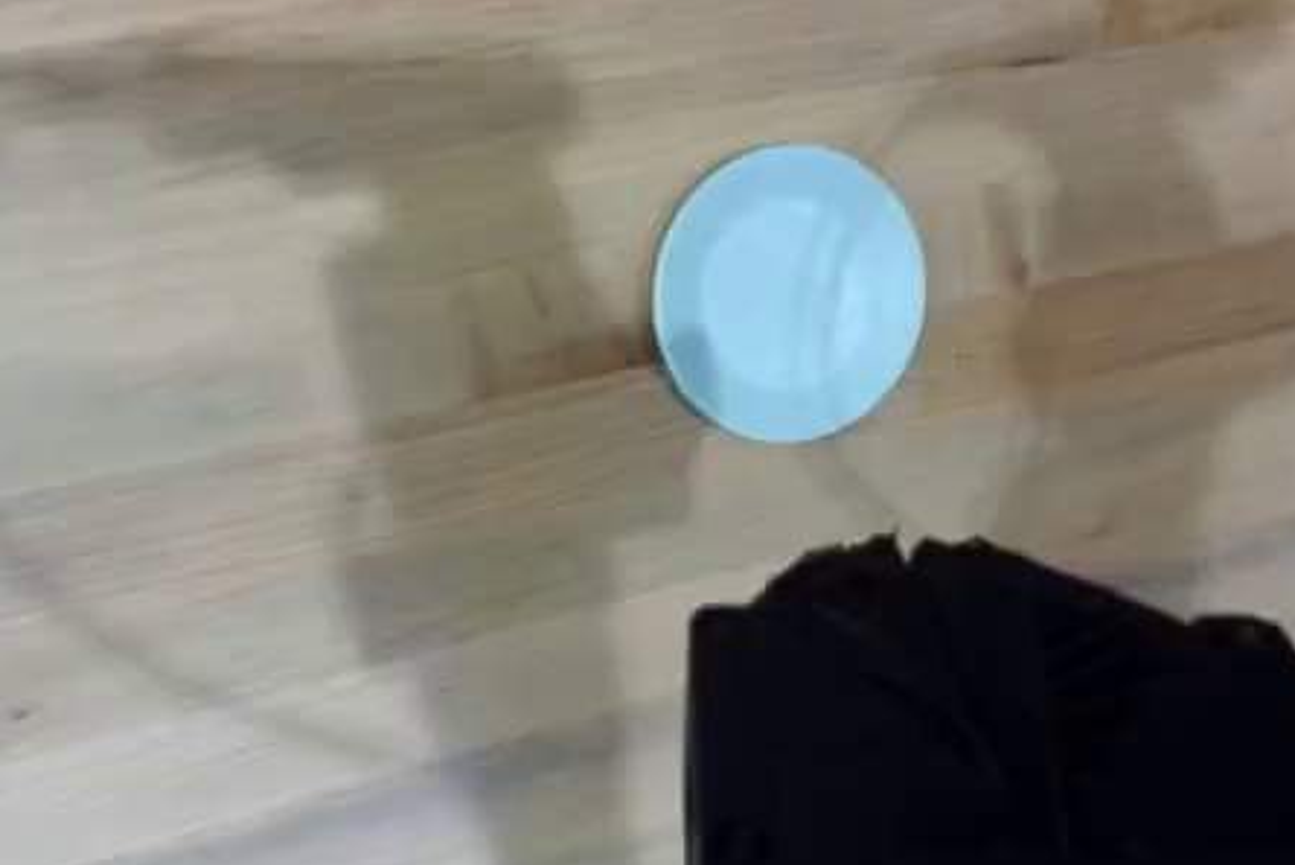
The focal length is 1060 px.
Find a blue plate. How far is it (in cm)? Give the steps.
Position in the image: (793, 254)
Edges: (790, 147), (790, 441)
Size in the image = 441 - 147 = 294 px
Real size: about 11.4 cm
Depth = focal length * real size / size in the image = 1060 * 11.4 / 294 = 41.1 cm
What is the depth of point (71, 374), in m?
0.35
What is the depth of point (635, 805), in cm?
45.1
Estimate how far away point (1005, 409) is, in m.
0.46
